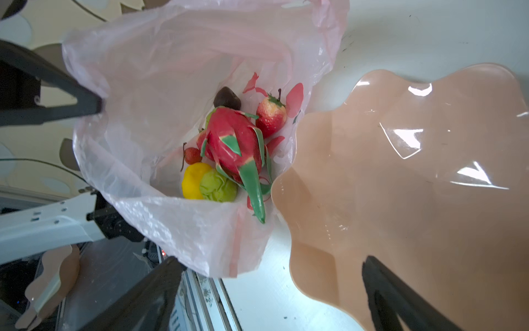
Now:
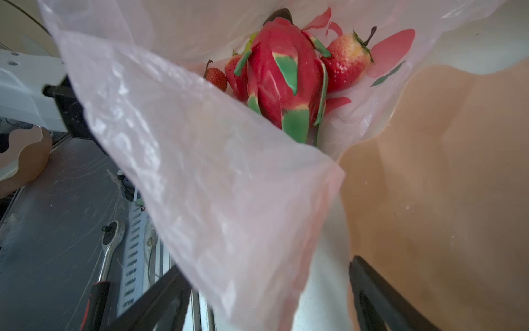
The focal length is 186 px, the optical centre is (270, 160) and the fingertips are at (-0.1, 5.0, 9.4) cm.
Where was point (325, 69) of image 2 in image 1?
[256, 129]
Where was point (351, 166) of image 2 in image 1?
[280, 190]
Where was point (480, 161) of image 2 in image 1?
[356, 156]
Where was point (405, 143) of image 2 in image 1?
[311, 162]
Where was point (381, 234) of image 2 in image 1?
[312, 222]
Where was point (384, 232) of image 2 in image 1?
[315, 220]
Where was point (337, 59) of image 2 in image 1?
[264, 117]
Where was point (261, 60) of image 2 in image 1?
[214, 142]
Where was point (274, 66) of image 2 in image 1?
[223, 144]
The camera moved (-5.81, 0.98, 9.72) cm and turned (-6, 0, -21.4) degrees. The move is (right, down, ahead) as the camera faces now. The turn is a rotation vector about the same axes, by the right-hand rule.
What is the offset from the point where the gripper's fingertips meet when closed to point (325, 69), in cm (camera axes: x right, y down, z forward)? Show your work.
In image 1: (256, 129)
Lens distortion: small
Corrected for the turn = (256, 129) rotated by (6, 0, 21.4) degrees = (272, 106)
Shift in x = 272 - 325 = -53 px
Pixels from centre = 272 - 270 = 2 px
Depth = (focal length × move right - pixels from centre × move ahead) / shift = (186 × (-5.81) - 2 × 9.72) / (-53) = (-1080.66 - 19.44) / (-53) = -1100.1 / (-53) = 20.8 cm
Right of the camera ≈ 6.2 cm
Down from the camera ≈ -9.6 cm
Offset = (right, down, depth) - fingertips = (6.2, -9.6, 20.8) - (-0.1, 5.0, 9.4) = (6.3, -14.6, 11.4) cm
Would closing now pinch that exact spot? no
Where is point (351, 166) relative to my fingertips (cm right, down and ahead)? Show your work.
In image 1: (280, 190)
Lens distortion: small
Corrected for the turn = (280, 190) rotated by (6, 0, 21.4) degrees = (272, 172)
Shift in x = 272 - 351 = -79 px
Pixels from centre = 272 - 270 = 2 px
Depth = (focal length × move right - pixels from centre × move ahead) / shift = (186 × (-5.81) - 2 × 9.72) / (-79) = (-1080.66 - 19.44) / (-79) = -1100.1 / (-79) = 13.9 cm
Right of the camera = (x - centre x) × depth / focal length = (351 - 270) × 13.9 / 186 = 6.1 cm
Down from the camera = (y - centre y) × depth / focal length = (166 - 160) × 13.9 / 186 = 0.4 cm
Offset = (right, down, depth) - fingertips = (6.1, 0.4, 13.9) - (-0.1, 5.0, 9.4) = (6.2, -4.6, 4.5) cm
Would closing now pinch that exact spot? no
